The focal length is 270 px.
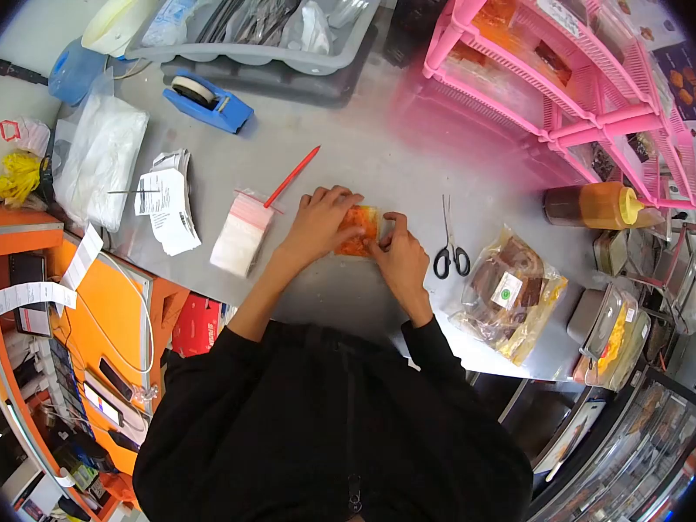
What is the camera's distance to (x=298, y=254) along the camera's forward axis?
339 millimetres

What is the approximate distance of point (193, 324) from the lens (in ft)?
2.99

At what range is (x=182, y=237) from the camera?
41.1 cm

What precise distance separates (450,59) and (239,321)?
59.9cm

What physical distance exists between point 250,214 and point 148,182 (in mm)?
227

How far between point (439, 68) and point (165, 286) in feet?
2.29

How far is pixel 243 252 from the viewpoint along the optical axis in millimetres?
424

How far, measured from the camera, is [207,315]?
0.91m

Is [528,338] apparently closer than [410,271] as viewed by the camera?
No

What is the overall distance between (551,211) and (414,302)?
361 millimetres

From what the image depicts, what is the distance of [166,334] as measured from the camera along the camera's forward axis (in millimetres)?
528

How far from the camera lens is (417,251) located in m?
0.38

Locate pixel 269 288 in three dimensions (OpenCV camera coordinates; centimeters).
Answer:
(-10.0, 3.5, 33.1)

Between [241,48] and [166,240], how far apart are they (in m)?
0.37

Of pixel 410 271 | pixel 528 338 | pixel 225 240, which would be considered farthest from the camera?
pixel 528 338

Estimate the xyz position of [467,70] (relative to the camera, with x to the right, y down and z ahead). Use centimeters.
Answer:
(24.2, -38.3, 39.6)

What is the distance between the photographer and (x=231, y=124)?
382 mm

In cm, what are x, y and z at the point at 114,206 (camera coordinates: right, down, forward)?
(-45.9, -10.9, 36.7)

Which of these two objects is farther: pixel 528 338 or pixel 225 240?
pixel 528 338

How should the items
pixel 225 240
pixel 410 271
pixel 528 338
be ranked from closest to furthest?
pixel 410 271 → pixel 225 240 → pixel 528 338

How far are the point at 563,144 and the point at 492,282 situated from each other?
33.5cm

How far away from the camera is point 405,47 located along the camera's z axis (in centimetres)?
43.3

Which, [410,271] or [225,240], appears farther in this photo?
[225,240]
